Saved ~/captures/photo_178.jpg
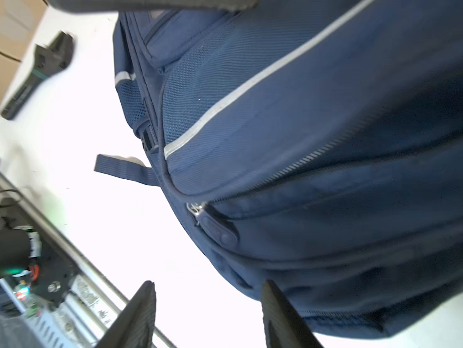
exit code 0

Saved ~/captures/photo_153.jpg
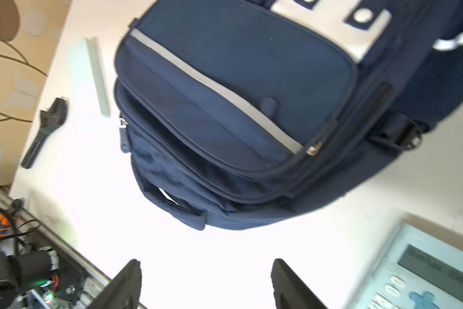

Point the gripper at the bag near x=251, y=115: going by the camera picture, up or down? The answer is up.
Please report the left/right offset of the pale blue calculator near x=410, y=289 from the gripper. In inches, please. My estimate is 8.7 in right.
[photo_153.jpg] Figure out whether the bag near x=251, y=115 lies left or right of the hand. The answer is right.
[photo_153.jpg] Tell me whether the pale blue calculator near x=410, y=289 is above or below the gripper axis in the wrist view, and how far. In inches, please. 4.6 in down in the wrist view.
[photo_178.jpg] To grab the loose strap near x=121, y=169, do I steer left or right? The loose strap near x=121, y=169? left.
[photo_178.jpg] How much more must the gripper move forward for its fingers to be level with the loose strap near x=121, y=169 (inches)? About 8.4 in, forward only.
